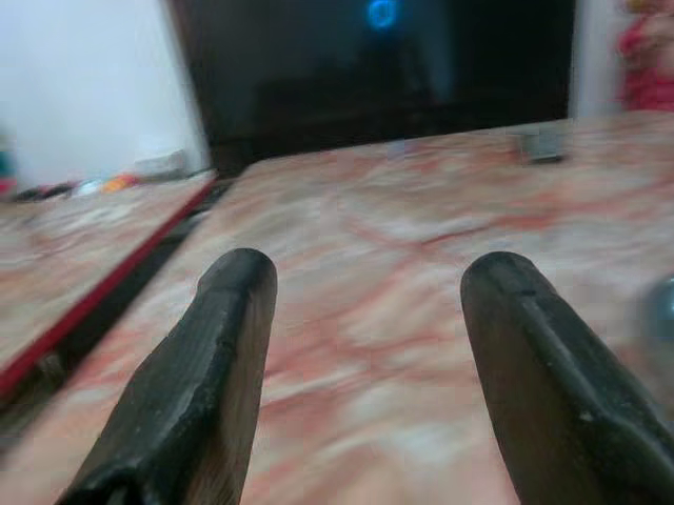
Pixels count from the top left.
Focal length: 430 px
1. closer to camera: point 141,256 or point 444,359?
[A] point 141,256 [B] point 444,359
[B]
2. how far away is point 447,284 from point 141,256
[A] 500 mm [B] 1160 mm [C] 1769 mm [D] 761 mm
[A]
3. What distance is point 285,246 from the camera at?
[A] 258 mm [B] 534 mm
[B]
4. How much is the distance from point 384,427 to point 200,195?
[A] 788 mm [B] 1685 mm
[A]
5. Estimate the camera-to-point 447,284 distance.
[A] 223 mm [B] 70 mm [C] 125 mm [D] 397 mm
[D]
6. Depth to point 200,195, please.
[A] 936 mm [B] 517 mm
[A]
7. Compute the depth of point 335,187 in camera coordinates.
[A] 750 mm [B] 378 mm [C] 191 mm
[A]
